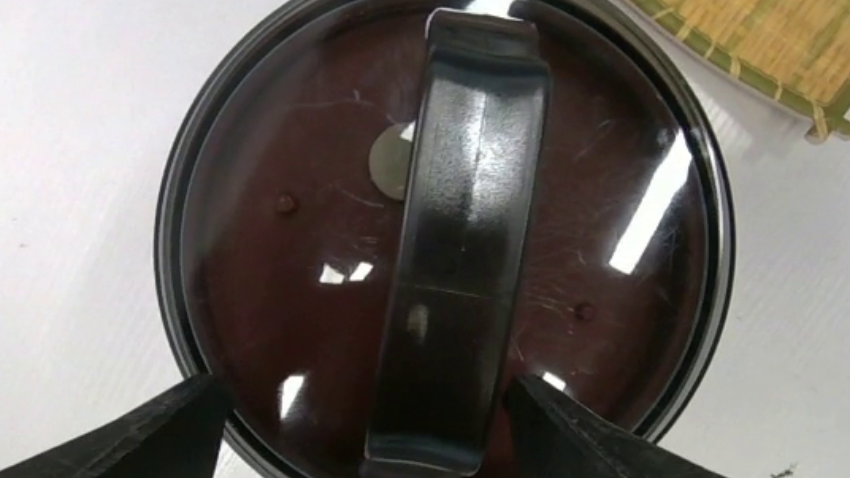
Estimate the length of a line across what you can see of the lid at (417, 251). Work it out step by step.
Actual size ~ 13.6 cm
Edges: (210, 368), (690, 98)
Size in pixels = sqrt((690 - 210)**2 + (368 - 98)**2) = 551 px
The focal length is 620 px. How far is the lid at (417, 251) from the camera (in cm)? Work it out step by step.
Depth = focal length * actual size / size in pixels = 620 * 13.6 / 551 = 15.3 cm
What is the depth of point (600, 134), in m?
0.159
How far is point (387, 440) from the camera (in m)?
0.121
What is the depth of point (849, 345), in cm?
33.0
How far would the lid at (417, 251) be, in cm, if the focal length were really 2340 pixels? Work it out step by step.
Depth = focal length * actual size / size in pixels = 2340 * 13.6 / 551 = 57.8 cm
